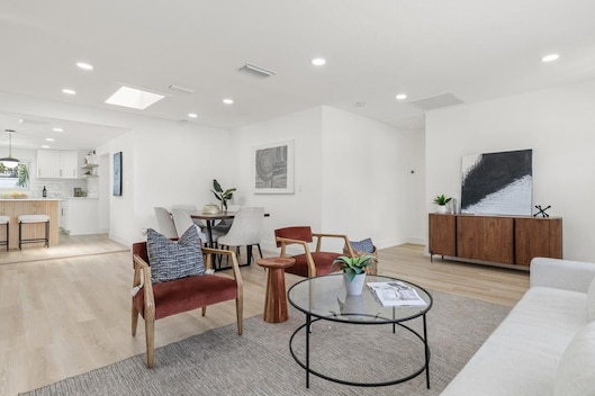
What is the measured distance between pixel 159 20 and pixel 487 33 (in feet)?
9.42

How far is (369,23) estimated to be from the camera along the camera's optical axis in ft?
8.80

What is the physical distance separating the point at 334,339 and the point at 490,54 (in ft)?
10.4

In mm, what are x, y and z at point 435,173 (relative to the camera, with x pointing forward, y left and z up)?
(5239, -2356, 411)

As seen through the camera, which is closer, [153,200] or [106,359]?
[106,359]

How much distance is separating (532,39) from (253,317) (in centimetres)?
363

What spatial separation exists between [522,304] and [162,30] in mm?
3516

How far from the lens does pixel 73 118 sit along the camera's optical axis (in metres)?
5.54

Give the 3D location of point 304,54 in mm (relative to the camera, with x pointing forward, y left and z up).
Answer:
(3333, -84, 1495)

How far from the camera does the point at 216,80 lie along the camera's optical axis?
421cm

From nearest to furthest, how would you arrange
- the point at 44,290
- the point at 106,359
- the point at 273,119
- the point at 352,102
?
the point at 106,359, the point at 44,290, the point at 352,102, the point at 273,119

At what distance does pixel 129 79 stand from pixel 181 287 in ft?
10.2

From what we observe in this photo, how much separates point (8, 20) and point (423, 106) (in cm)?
499

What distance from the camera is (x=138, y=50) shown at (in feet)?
11.1

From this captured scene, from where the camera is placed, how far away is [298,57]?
3.42 m

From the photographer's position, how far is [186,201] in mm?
6848

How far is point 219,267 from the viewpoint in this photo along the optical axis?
474 centimetres

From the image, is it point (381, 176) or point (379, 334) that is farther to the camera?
point (381, 176)

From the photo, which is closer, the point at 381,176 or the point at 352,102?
the point at 352,102

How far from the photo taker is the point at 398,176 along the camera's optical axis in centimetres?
677

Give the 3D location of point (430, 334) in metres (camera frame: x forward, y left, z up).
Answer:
(2.39, -1.03, -1.05)

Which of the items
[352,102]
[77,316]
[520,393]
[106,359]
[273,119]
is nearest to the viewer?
[520,393]

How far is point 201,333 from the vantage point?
2601mm
